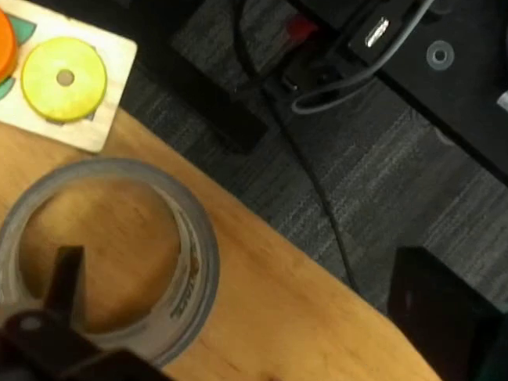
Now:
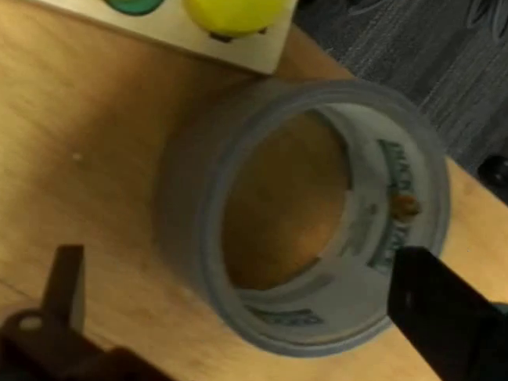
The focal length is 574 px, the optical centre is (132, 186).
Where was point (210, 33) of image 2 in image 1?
[46, 118]
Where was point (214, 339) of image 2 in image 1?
hidden
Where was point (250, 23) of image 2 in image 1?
[73, 112]
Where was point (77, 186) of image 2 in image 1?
out of view
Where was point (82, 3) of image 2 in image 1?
out of view
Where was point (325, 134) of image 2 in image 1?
[157, 206]
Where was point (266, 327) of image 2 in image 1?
hidden
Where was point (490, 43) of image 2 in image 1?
out of view
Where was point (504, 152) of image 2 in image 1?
out of view
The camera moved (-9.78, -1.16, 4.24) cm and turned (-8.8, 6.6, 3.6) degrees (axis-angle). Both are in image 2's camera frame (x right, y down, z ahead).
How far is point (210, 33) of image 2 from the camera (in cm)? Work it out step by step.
In image 1: (46, 118)
Lens distortion: small
With the camera's turn undone = (46, 118) rotated by (8.8, -6.6, -3.6) degrees = (-34, 31)
Disparity in x = -34 - 210 = -244 px
Pixels from centre = -34 - 132 = -166 px
Depth = (focal length × move right - pixels from centre × move ahead) / disparity = (574 × (-9.78) - (-166) × 4.24) / (-244) = (-5613.72 - (-703.84)) / (-244) = -4909.88 / (-244) = 20.1 cm
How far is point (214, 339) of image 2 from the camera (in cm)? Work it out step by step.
In image 1: hidden, so can't triangulate
Depth ≈ 23.8 cm
